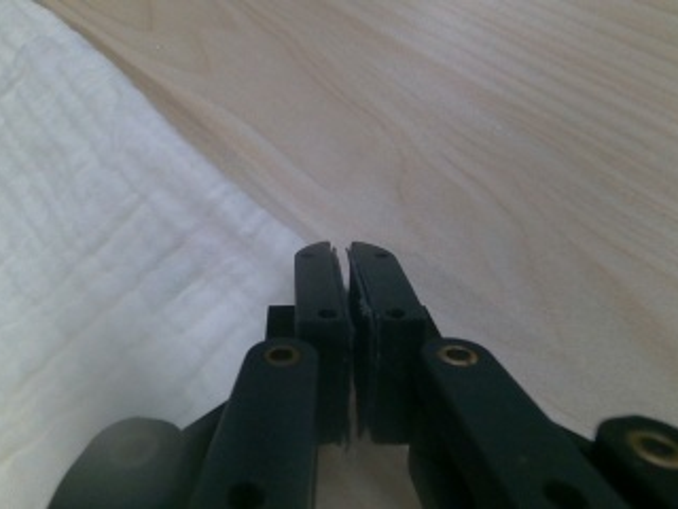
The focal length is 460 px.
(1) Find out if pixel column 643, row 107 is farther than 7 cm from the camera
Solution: Yep.
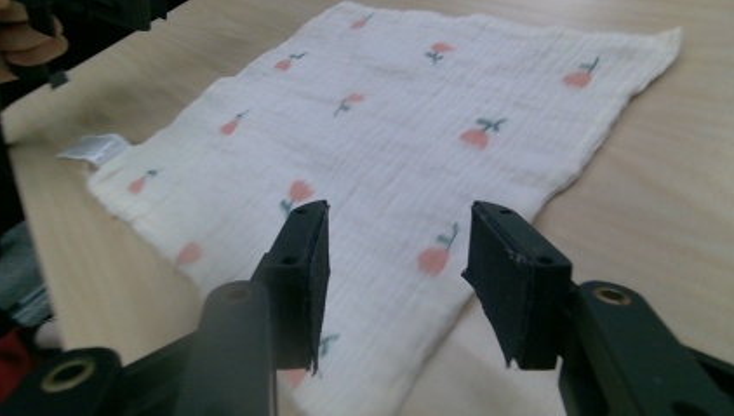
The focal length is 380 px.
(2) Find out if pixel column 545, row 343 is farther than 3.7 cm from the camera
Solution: Yep.
